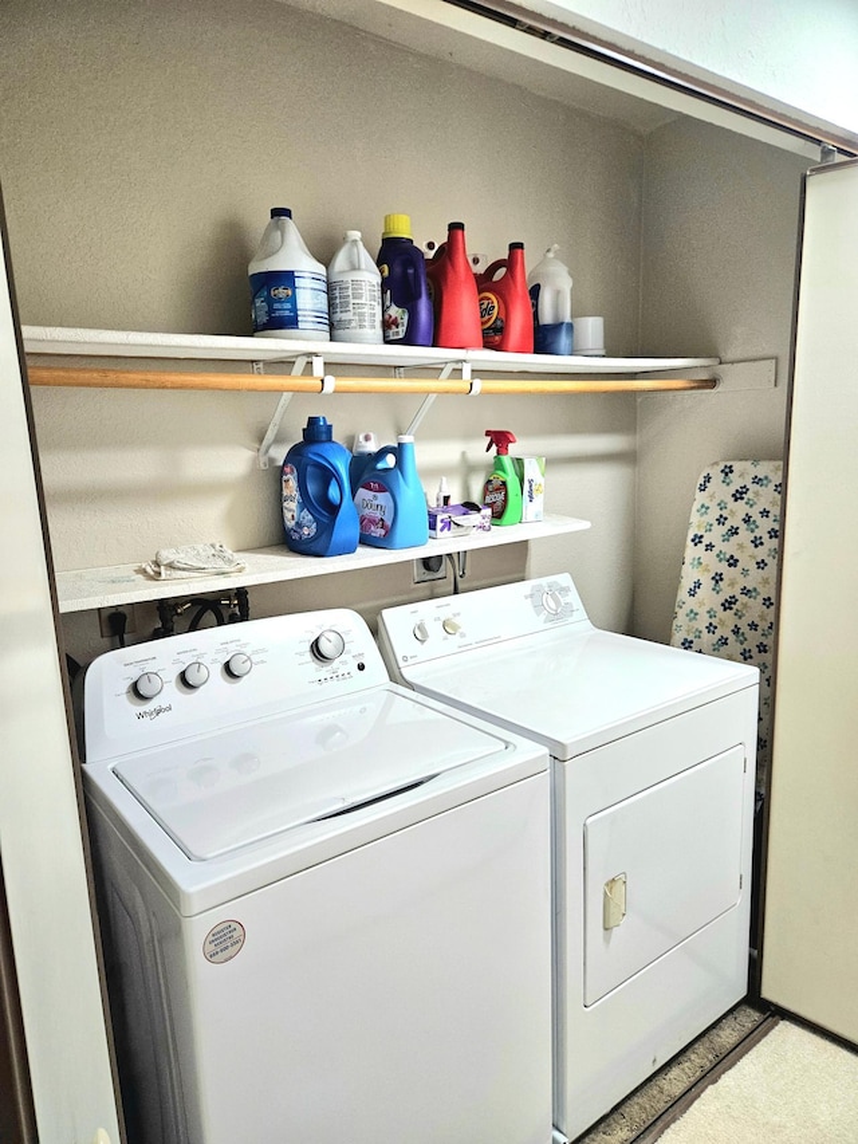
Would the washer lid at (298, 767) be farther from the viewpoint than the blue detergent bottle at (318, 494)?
no
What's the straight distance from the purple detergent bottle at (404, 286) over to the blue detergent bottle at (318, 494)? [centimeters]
47.4 cm
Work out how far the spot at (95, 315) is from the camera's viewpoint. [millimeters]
2004 mm
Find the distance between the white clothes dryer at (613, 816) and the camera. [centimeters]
200.5 cm
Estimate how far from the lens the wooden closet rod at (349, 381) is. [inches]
80.8 in
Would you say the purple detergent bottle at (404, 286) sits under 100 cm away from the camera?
no
